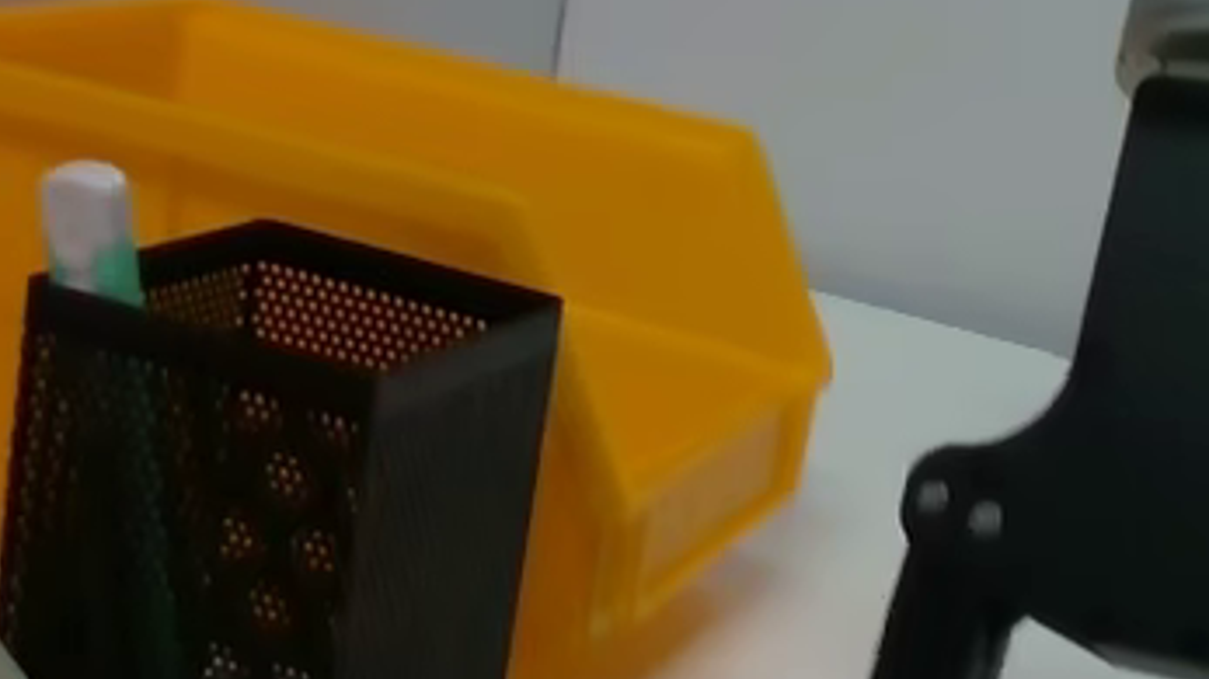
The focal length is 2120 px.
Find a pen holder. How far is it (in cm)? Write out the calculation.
Pixel: (276, 464)
Edge pixels: (6, 550), (508, 629)
Size in pixels = √((508 - 6)² + (629 - 550)²) = 508 px
True size ≈ 9.5 cm
Distance from the camera = focal length · true size / size in pixels = 2120 · 9.5 / 508 = 39.6 cm
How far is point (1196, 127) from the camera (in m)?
0.333
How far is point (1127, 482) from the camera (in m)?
0.313
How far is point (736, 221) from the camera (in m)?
0.571
